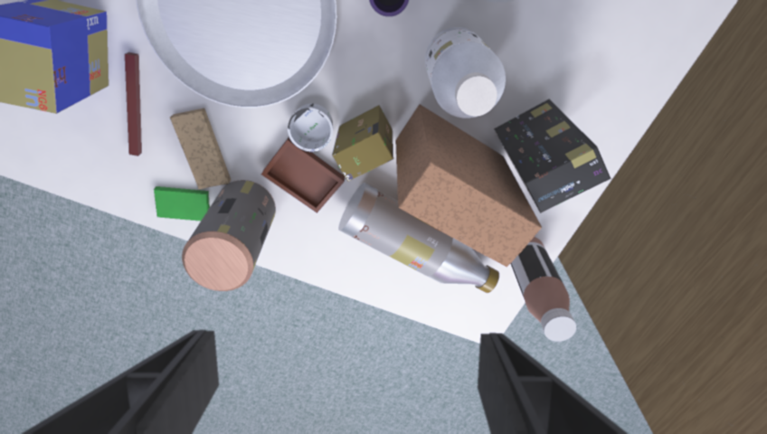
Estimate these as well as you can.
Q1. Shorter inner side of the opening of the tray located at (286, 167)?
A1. 41 millimeters

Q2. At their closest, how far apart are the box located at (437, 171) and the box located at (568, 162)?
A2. 4 millimeters

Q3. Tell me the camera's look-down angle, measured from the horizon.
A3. 62°

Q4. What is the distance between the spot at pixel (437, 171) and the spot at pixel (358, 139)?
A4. 101 millimeters

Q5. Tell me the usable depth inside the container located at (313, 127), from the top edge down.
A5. 18 millimeters

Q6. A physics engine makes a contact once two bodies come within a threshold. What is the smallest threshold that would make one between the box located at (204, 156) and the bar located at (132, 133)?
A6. 33 millimeters

